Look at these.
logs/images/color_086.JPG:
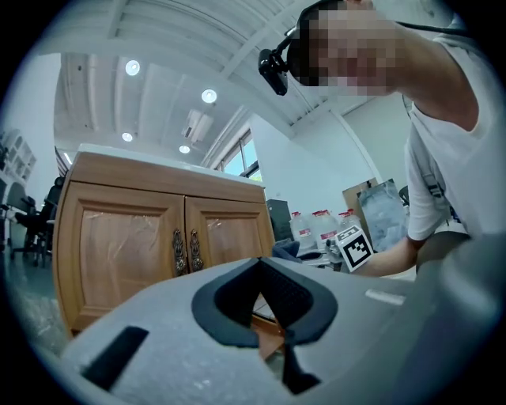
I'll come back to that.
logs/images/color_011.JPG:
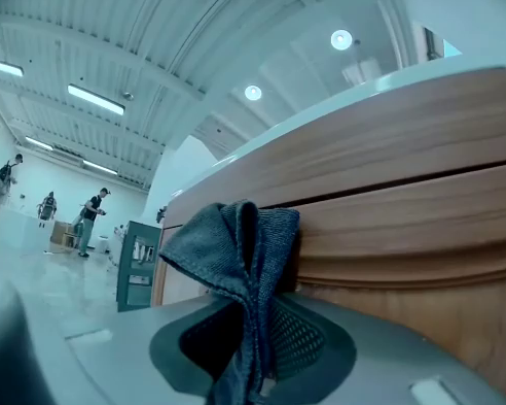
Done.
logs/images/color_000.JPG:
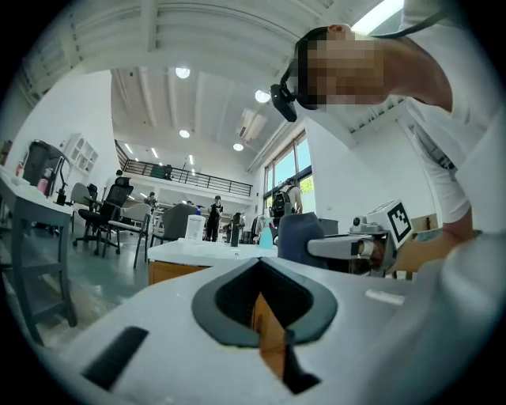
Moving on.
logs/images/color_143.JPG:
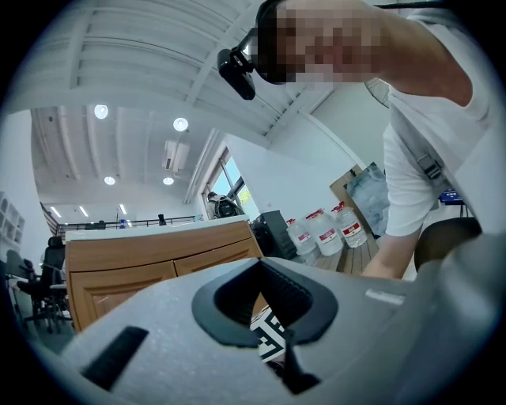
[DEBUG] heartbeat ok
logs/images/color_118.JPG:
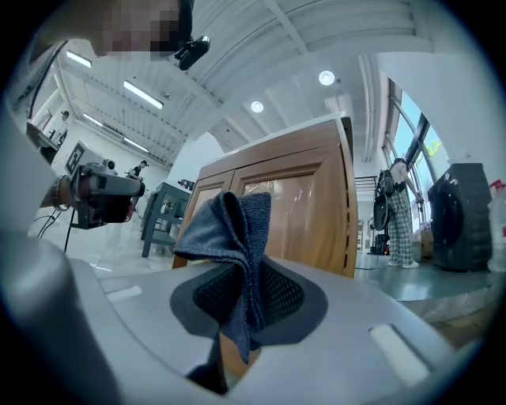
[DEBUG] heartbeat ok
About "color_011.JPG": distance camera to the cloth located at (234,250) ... 10 cm
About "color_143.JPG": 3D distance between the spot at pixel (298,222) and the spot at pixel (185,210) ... 662 cm
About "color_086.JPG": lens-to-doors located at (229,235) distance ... 31 cm
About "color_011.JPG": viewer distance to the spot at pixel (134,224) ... 89 cm
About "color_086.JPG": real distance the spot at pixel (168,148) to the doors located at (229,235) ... 792 cm
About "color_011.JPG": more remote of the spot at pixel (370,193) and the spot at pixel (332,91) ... The spot at pixel (332,91)
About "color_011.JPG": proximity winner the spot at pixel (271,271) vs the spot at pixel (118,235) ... The spot at pixel (271,271)
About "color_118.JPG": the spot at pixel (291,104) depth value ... 455 cm
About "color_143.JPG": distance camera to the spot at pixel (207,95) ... 147 cm
